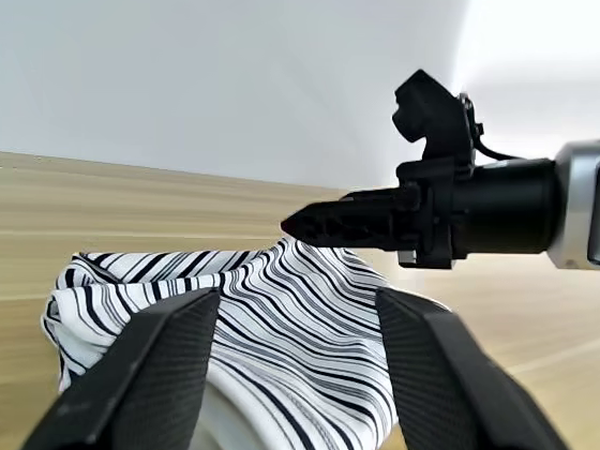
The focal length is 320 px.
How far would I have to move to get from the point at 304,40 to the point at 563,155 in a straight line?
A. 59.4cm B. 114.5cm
A

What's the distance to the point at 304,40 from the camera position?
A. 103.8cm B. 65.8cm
B

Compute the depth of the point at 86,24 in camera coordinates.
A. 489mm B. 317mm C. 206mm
A

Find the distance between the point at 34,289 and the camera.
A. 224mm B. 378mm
A

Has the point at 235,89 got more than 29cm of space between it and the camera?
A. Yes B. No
A

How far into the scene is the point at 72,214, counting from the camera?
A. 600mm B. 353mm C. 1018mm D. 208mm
B

